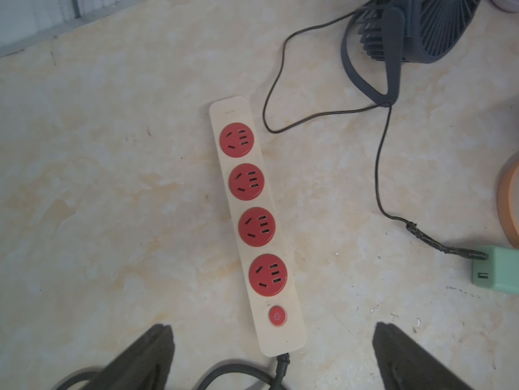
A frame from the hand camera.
Moving rightward in the image from the mint-green plug adapter, is the gripper heading away from or toward the cream power strip?
Answer: away from
For a person facing the camera, which one is on their right, the mint-green plug adapter or the cream power strip?
Answer: the cream power strip
